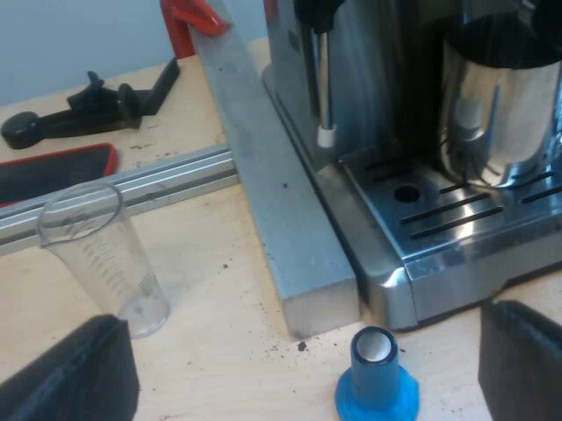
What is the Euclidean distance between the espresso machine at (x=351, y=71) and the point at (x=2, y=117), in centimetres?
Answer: Close to 48.9 cm.
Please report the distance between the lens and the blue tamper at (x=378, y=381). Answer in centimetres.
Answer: Approximately 28.9 cm.
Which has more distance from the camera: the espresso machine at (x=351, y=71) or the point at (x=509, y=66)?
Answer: the espresso machine at (x=351, y=71)
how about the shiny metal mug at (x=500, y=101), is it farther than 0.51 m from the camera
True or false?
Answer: false
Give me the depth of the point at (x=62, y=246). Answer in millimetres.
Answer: The point at (x=62, y=246) sits about 314 mm away.
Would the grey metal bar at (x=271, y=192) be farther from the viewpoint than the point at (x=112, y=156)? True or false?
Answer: false
